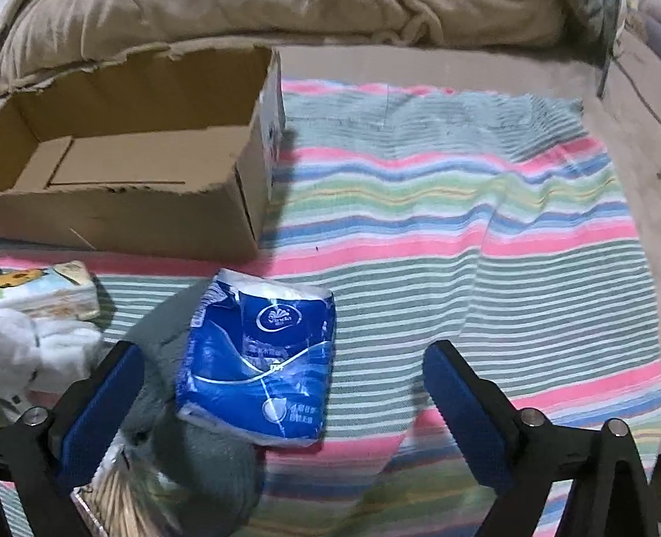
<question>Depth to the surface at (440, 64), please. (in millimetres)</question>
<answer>344 mm from the camera.</answer>
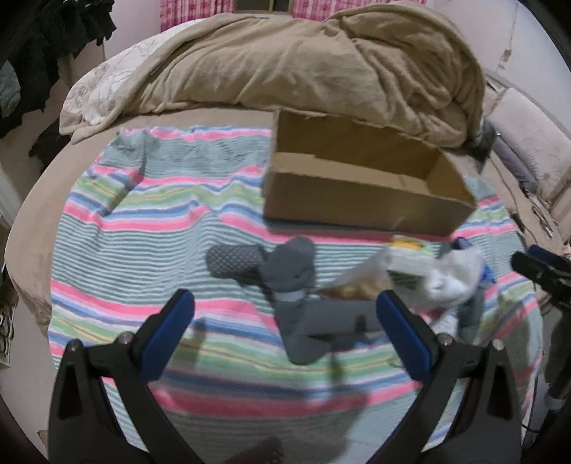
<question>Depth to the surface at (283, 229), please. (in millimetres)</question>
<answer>221 mm from the camera.</answer>
